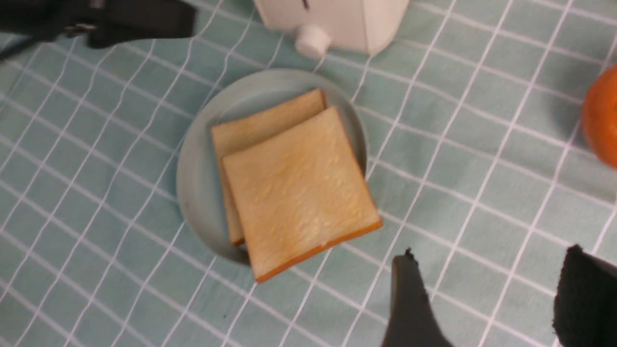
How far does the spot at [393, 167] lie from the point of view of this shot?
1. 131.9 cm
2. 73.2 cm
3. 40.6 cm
3
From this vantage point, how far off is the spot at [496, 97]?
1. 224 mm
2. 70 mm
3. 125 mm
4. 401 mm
4
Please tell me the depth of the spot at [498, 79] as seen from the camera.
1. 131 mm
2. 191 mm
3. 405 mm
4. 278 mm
3
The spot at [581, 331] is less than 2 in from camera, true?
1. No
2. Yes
1
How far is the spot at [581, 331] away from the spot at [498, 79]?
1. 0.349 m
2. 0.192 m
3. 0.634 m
1
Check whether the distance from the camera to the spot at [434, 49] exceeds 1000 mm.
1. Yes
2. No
2
